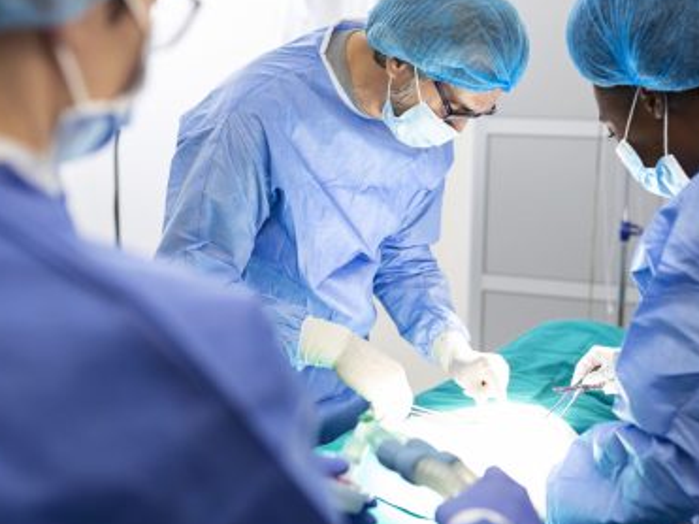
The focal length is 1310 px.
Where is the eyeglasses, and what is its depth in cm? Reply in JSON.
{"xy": [458, 112], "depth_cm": 205.8}
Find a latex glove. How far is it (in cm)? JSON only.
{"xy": [358, 368], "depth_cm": 209.3}
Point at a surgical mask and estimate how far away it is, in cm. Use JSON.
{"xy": [91, 112], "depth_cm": 114.1}
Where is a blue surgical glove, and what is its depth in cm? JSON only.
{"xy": [496, 511], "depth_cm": 130.1}
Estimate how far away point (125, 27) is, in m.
1.159
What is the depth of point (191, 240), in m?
1.910
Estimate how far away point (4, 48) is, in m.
1.100
